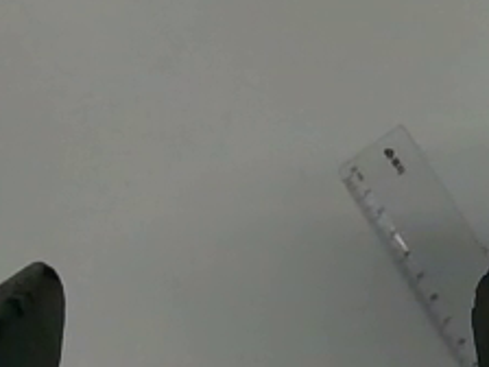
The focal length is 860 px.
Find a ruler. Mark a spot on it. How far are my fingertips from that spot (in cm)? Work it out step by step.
Where the fingertips would meet: pixel (267, 285), depth ≈ 14.9 cm
Ruler: pixel (391, 182), depth ≈ 34.3 cm
Ahead = object depth − fingertip depth = 34.3 − 14.9 = 19.4 cm
Right of the fingertips ≈ 4.7 cm
Down from the fingertips ≈ -1.0 cm
Straight-line distance = √(ahead² + right² + down²) = √(19.4² + 4.7² + (-1.0)²) = 20.0 cm
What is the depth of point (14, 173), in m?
0.424
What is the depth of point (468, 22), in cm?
32.9
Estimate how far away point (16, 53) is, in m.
0.423
